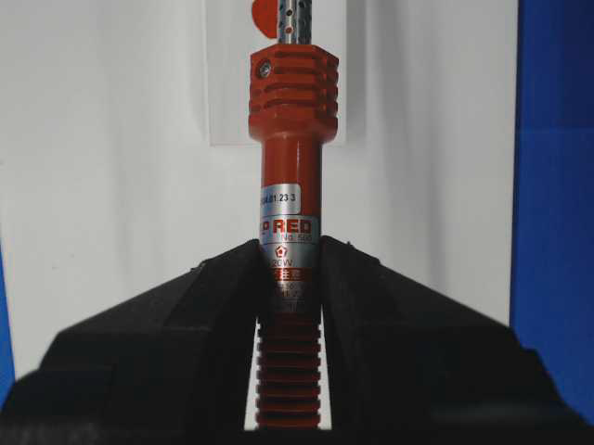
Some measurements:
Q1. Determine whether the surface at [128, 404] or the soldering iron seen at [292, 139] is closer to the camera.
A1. The surface at [128, 404] sits closer.

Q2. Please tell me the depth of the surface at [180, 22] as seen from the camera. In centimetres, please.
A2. The camera is 24.2 centimetres from the surface at [180, 22].

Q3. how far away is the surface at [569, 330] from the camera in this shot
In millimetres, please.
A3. The surface at [569, 330] sits about 312 millimetres away.

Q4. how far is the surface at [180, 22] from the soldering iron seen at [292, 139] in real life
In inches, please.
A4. It comes to 4.5 inches.

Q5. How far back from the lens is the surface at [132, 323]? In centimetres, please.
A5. Depth: 8.5 centimetres.

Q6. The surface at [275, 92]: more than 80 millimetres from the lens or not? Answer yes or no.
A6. Yes.

